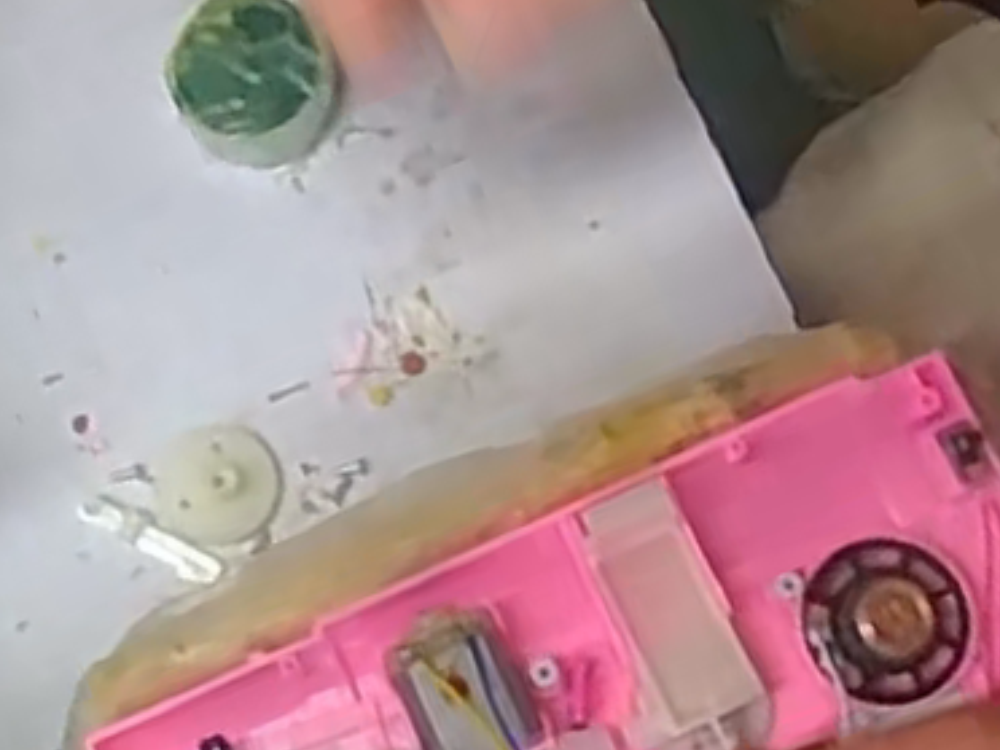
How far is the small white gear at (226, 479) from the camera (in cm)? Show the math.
Edge pixels: (153, 487), (284, 487)
True size ≈ 2.6 cm
Size in pixels = 284 − 153 = 131 px
Focal length ≈ 1600 px
Depth = focal length × true size ÷ size in pixels = 1600 × 2.6 ÷ 131 = 31.8 cm
